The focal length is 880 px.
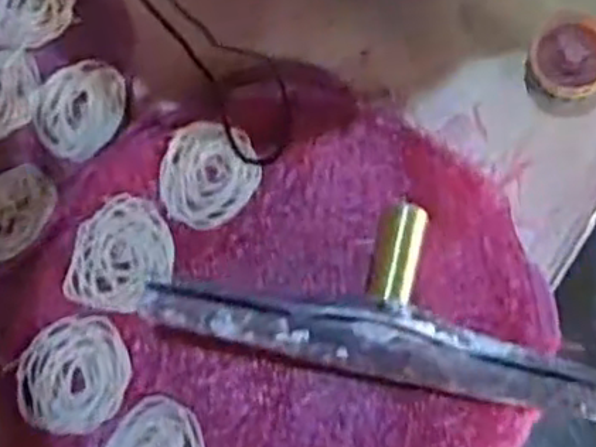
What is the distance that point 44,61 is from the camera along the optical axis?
2.386 ft

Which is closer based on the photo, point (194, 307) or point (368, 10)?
point (194, 307)

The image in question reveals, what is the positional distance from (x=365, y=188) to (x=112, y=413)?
0.244m

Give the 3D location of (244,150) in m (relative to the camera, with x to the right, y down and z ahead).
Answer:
(-0.041, -0.056, 0.680)

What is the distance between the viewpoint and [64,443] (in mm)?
638

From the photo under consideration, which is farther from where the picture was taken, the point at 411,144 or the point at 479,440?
the point at 411,144

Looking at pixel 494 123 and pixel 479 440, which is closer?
pixel 479 440

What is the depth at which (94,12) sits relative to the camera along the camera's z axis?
73.9cm

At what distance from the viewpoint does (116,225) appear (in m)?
0.675

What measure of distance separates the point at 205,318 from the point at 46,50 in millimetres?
286

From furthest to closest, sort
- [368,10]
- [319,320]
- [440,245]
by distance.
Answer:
[368,10]
[440,245]
[319,320]

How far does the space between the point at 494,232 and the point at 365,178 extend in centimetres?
10.6

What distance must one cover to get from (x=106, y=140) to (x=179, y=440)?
23.8 centimetres

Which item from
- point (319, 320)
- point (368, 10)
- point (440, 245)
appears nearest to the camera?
point (319, 320)

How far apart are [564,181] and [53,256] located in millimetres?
390

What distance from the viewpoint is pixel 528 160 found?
66.2 cm

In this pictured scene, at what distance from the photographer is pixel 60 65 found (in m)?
0.727

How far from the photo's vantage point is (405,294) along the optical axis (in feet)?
2.006

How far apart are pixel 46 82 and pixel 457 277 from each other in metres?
0.362

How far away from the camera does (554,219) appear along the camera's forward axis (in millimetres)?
652

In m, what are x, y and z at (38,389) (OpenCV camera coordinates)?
(-0.181, 0.117, 0.643)

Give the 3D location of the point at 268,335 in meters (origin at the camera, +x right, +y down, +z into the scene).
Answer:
(-0.019, 0.074, 0.584)

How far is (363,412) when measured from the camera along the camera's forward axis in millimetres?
620
